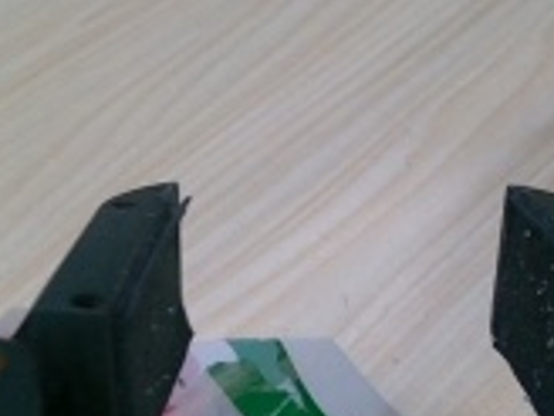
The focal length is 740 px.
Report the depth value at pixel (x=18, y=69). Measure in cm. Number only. 32.9
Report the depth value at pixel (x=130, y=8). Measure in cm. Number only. 34.5
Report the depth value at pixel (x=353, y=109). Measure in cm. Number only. 27.9
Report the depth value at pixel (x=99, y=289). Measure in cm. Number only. 7.9
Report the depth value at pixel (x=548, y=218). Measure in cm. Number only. 9.5
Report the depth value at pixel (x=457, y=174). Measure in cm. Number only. 25.0
